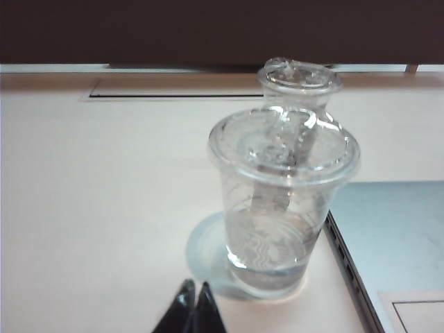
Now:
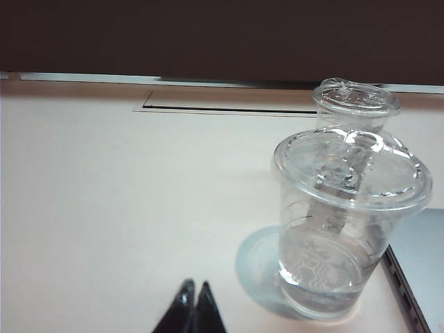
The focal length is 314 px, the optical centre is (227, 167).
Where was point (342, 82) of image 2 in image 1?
[286, 62]
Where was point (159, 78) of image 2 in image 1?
[108, 65]
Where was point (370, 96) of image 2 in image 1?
[313, 74]
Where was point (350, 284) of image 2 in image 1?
[295, 259]
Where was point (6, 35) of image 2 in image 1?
out of view
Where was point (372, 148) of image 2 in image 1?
[306, 124]
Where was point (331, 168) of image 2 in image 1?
[264, 147]
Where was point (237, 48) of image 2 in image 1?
[185, 32]
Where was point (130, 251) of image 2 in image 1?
[72, 249]
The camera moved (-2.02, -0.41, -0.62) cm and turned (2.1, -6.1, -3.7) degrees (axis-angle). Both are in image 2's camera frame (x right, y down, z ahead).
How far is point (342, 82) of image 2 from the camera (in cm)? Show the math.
Match in image 1: (286, 62)
Lens distortion: small
With the camera's turn undone = (286, 62) rotated by (-2.1, 6.1, 3.7) degrees = (327, 77)
Disparity in x = 327 - 342 = -15 px
Pixels from centre = 327 - 227 = 100 px
Depth = (focal length * move right - pixels from centre * move ahead) / disparity = (314 * (-2.02) - 100 * (-0.62)) / (-15) = (-634.28 - (-62)) / (-15) = -572.28 / (-15) = 38.2 cm
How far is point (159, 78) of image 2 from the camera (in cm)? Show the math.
Match in image 1: (108, 65)
Lens distortion: small
With the camera's turn undone = (108, 65) rotated by (-2.1, 6.1, 3.7) degrees = (152, 75)
Disparity in x = 152 - 159 = -7 px, too small to triangulate
Depth by eye: about 71.6 cm
